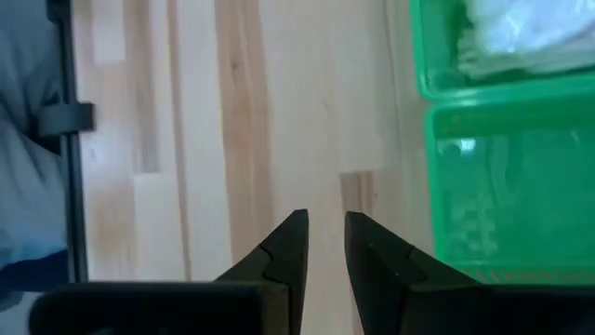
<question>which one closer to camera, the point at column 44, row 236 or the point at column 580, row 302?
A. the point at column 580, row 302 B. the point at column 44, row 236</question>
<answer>A. the point at column 580, row 302</answer>
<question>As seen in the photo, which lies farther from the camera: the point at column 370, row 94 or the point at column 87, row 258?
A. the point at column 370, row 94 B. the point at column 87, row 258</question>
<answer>B. the point at column 87, row 258</answer>
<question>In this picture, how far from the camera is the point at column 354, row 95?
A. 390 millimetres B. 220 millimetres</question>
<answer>B. 220 millimetres</answer>
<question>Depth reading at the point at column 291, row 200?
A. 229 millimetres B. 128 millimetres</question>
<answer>A. 229 millimetres</answer>
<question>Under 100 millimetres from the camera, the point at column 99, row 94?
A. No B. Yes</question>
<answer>A. No</answer>
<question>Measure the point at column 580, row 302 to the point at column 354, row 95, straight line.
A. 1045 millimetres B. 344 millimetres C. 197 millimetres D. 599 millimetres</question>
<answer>C. 197 millimetres</answer>
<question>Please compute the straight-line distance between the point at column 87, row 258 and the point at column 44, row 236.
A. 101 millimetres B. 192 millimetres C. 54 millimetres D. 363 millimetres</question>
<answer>D. 363 millimetres</answer>
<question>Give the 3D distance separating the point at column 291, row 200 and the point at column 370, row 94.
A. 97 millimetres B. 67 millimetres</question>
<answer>A. 97 millimetres</answer>
